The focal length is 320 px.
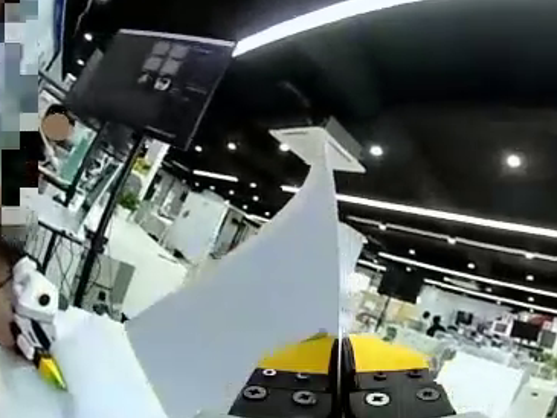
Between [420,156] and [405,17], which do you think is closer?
[405,17]

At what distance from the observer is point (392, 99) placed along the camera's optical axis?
2.839m

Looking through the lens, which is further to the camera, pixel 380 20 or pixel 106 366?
pixel 380 20

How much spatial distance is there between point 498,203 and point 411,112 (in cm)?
188.3

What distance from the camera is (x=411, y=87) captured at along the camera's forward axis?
2.560m

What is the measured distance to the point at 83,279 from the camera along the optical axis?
97.6 cm

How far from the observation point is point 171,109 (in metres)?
0.900

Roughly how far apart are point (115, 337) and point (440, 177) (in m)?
3.966

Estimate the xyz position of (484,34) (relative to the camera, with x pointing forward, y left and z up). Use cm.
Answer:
(166.5, -139.3, 124.2)

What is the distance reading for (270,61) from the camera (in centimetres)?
317.0

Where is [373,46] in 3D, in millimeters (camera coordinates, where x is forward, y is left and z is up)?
(2353, -745, 1363)

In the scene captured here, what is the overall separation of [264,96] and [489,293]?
5047 millimetres

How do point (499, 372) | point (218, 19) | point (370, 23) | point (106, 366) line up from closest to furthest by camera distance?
point (106, 366) → point (499, 372) → point (370, 23) → point (218, 19)

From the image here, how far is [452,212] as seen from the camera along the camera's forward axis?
13.056 ft

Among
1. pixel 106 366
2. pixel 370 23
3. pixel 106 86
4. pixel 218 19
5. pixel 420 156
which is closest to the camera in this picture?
pixel 106 366

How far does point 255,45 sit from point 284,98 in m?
1.321

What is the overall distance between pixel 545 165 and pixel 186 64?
331.8 centimetres

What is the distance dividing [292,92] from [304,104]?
220 millimetres

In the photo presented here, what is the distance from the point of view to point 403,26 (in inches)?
79.21

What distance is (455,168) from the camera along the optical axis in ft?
10.840

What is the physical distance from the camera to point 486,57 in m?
1.832

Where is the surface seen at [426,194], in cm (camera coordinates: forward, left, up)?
(418.5, -207.2, 19.4)

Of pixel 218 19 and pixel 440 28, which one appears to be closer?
pixel 440 28
